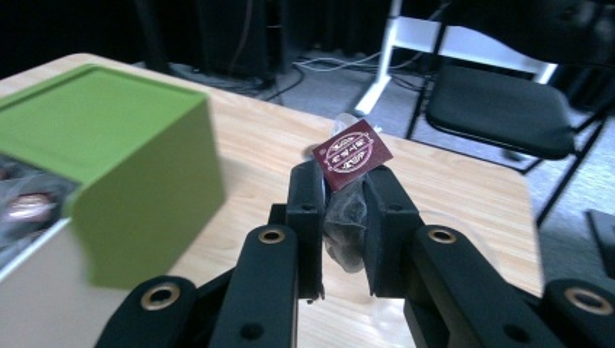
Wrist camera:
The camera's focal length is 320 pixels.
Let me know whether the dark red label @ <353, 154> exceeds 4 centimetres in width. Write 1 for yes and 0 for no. 0
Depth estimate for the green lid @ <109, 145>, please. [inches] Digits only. 8.3
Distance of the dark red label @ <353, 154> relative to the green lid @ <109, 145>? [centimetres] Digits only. 18.8
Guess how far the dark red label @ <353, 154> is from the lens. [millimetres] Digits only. 95
